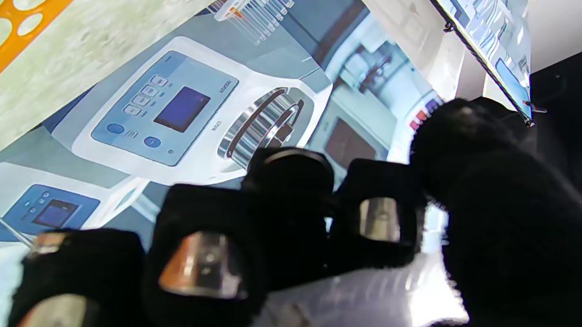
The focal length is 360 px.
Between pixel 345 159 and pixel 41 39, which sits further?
pixel 345 159

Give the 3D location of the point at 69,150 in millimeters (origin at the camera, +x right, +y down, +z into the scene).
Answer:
(-384, -22, 578)

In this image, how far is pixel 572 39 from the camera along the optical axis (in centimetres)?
348.5

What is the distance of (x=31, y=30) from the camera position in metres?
0.186

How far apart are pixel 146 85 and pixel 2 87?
1.400 ft

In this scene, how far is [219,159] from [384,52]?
81.2 cm

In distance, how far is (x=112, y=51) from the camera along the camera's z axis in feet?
1.500

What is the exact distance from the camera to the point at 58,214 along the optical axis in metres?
0.531

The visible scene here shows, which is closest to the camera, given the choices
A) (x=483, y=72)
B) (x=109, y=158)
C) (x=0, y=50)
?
(x=0, y=50)

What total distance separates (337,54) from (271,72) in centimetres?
34.5

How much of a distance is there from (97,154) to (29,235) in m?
0.173

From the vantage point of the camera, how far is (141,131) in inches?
26.56

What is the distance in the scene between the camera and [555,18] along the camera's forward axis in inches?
125.63

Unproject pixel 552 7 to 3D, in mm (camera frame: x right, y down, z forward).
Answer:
(2051, -1227, 3047)

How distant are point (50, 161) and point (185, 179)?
23.6 centimetres

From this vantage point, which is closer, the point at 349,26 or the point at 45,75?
the point at 45,75

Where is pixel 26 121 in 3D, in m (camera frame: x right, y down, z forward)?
(-0.318, -0.051, 0.397)

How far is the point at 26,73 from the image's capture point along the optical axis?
1.051 feet

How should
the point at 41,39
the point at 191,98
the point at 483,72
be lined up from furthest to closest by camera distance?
the point at 483,72, the point at 191,98, the point at 41,39

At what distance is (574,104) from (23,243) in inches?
174.68

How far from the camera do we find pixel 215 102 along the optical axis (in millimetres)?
813

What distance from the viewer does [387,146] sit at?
1.180m

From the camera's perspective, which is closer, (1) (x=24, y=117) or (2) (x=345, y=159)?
(1) (x=24, y=117)
